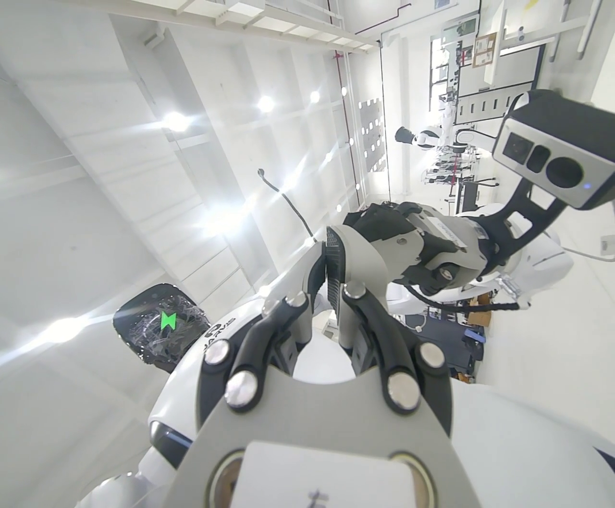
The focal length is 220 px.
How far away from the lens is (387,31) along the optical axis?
5.842 meters

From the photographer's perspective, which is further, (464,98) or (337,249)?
(464,98)

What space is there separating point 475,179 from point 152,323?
5.439m

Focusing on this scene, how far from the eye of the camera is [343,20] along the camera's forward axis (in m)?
6.269

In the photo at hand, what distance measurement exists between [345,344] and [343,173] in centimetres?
792.6

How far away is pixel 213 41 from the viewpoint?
4.366 meters

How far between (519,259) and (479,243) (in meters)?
0.061

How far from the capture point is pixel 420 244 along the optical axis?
16.4 centimetres

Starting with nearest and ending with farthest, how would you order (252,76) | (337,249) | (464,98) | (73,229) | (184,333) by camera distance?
(337,249) < (184,333) < (464,98) < (73,229) < (252,76)

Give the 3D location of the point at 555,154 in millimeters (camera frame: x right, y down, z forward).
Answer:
(139, -50, 130)

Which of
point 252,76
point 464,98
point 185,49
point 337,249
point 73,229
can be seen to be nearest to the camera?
point 337,249

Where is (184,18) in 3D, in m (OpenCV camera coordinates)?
(-2.639, -4.070, 3.975)

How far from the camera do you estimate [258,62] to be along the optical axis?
5117 millimetres

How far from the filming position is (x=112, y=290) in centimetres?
397.9

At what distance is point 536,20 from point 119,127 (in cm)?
626.5

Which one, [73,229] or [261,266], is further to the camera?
[261,266]

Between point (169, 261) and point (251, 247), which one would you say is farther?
point (251, 247)

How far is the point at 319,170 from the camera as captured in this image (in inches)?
270.81

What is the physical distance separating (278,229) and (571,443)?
19.709 feet

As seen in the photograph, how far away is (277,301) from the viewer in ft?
0.294

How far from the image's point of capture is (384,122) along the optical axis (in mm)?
6850

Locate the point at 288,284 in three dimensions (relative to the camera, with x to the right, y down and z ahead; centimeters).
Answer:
(-1.7, 2.1, 9.7)

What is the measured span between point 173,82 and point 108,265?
3.795 m
